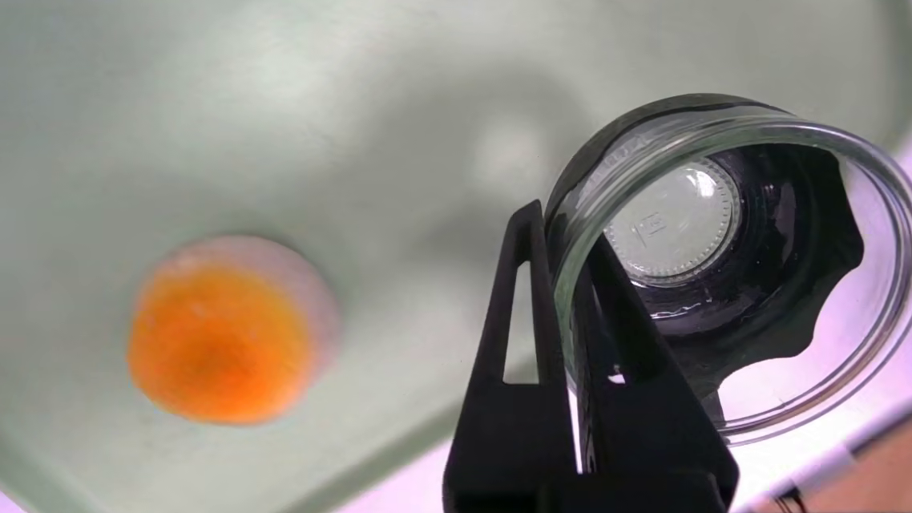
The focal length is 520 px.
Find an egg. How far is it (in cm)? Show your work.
Pixel: (236, 323)
Edges: (201, 421), (264, 239)
Size in the image = √((264 - 201)² + (421 - 239)²) = 193 px
True size ≈ 6.2 cm
Depth = focal length · true size / size in the image = 520 · 6.2 / 193 = 16.7 cm
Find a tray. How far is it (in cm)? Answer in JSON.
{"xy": [329, 103], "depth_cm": 17.6}
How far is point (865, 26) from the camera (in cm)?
20.8
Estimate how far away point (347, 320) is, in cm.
19.7
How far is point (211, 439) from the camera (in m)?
0.198
